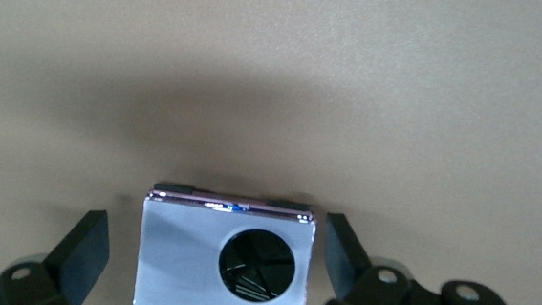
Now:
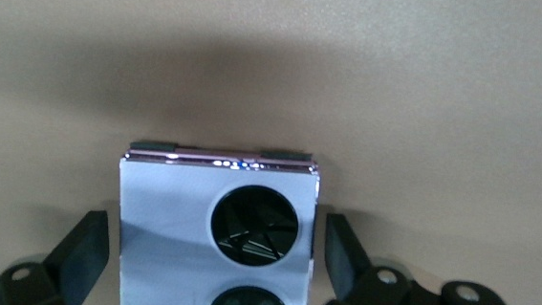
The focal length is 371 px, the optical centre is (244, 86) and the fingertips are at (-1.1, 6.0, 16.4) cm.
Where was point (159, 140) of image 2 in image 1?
[177, 182]
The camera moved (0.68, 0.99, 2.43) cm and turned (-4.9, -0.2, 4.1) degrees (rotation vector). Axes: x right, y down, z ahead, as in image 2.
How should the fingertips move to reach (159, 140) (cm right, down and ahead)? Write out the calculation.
Same point in image 1: (177, 182)
Lens distortion: small
Without the rotation = (177, 182) rotated by (4.9, 0.2, -4.1) degrees = (185, 153)
Disparity in x = 185 - 159 = 26 px
Pixels from centre = 185 - 244 = -59 px
Depth = (focal length · move right - pixels from centre · move ahead) / disparity = (371 · 0.68 - (-59) · 2.43) / 26 = (252.28 - (-143.37)) / 26 = 395.65 / 26 = 15.2 cm
Right of the camera = (x - centre x) · depth / focal length = (159 - 244) · 15.2 / 371 = -3.5 cm
Down from the camera = (y - centre y) · depth / focal length = (140 - 86) · 15.2 / 371 = 2.2 cm
From the fingertips = (right, down, depth) - fingertips = (-3.5, 2.2, 15.2) - (-1.1, 6.0, 16.4) = (-2.4, -3.8, -1.2) cm
Between the fingers? no
